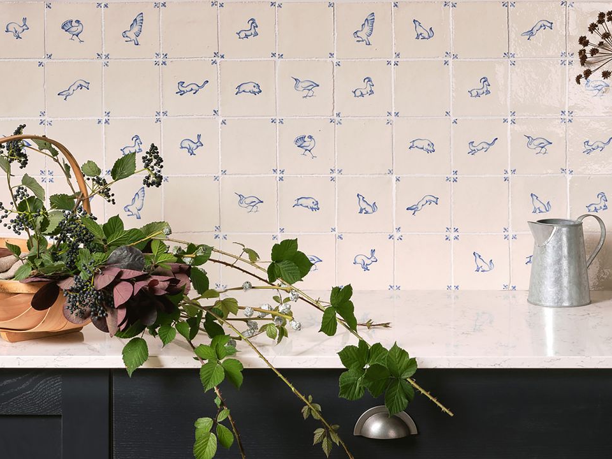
the cream ceramic tile seen at <363, 88> how wide 13 centimeters
Can you estimate how long the galvanized metal pitcher seen at <560, 262> is? 18 centimeters
Can u tell how long the metal cup drawer pull seen at <384, 424> is 10 centimeters
Work out how long the pitcher handle seen at <600, 237> is. 11 centimeters
Which one is closer up, the metal cup drawer pull seen at <384, 424> or the pitcher handle seen at <600, 237>? the metal cup drawer pull
